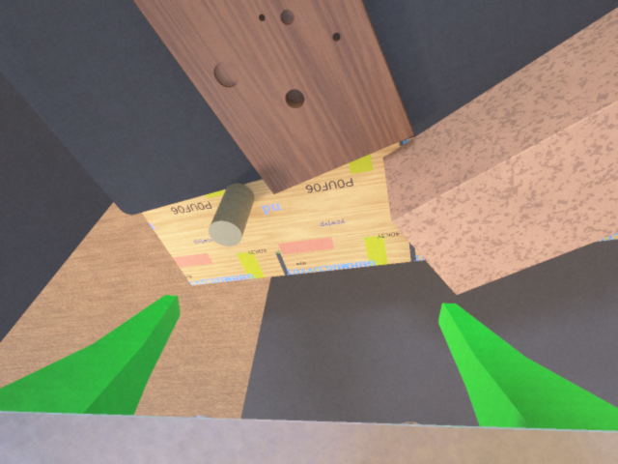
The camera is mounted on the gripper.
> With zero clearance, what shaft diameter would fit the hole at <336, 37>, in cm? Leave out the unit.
0.6
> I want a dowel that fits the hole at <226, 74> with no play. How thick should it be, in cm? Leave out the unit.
2.0
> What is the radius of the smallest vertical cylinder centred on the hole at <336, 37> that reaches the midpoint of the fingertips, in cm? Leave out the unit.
2.3
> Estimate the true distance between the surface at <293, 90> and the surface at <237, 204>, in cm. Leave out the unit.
12.0
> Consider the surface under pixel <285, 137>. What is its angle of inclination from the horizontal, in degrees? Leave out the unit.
0
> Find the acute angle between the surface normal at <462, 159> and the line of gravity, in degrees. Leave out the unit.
90
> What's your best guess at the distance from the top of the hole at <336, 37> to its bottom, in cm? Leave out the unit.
0.7
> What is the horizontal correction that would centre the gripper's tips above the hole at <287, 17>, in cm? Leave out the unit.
5.0
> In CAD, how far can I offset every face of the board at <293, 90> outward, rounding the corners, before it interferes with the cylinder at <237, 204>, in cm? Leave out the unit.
2.8
